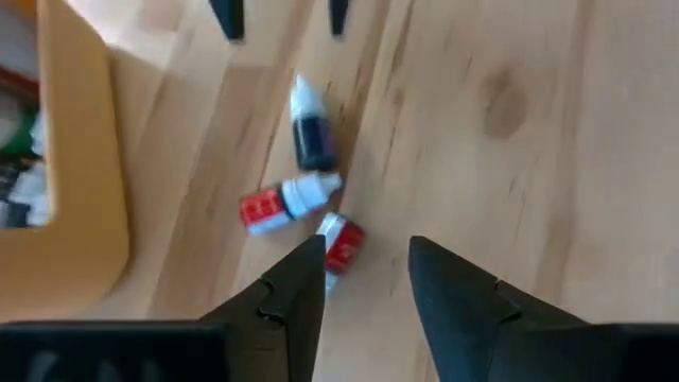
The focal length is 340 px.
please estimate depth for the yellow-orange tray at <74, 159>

16.1 centimeters

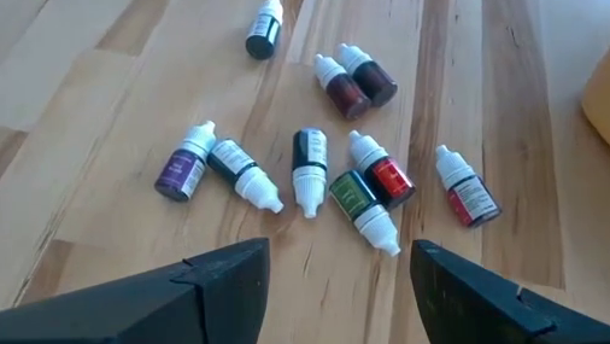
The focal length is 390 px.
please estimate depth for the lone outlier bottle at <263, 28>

25.3 centimeters

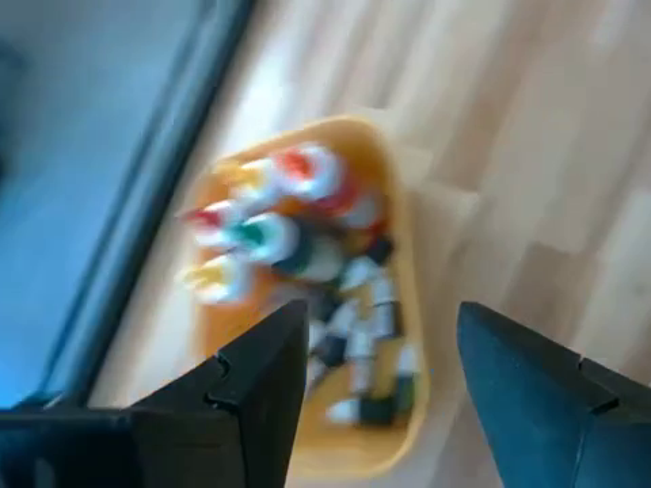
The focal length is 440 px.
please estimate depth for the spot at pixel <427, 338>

29.1 centimeters

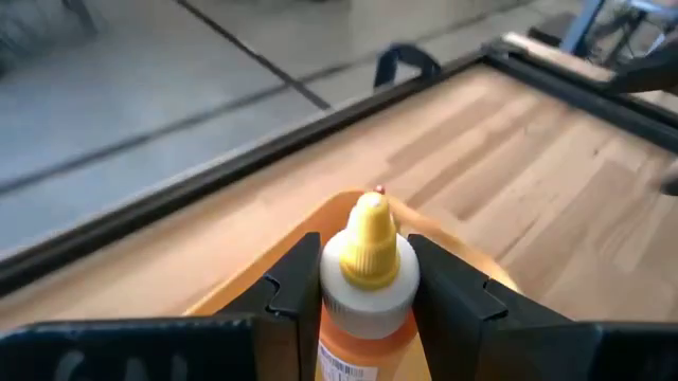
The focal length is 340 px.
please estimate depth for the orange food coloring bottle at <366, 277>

8.2 centimeters

